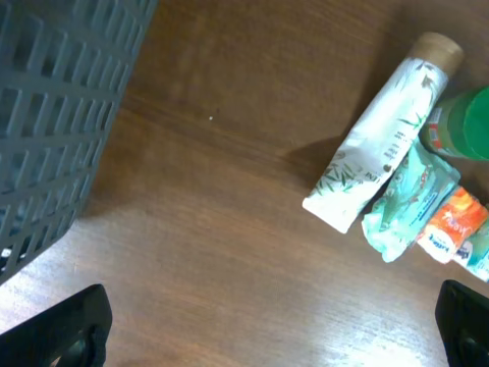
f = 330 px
**Question:** Say whether the packet located at x=425, y=178 is less than 540mm from the pincer tips. Yes or no?
**Answer:** yes

**Question:** How much space is there between your fingertips and the grey basket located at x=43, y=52, in millimetres? Roughly is fine.
**Answer:** approx. 176mm

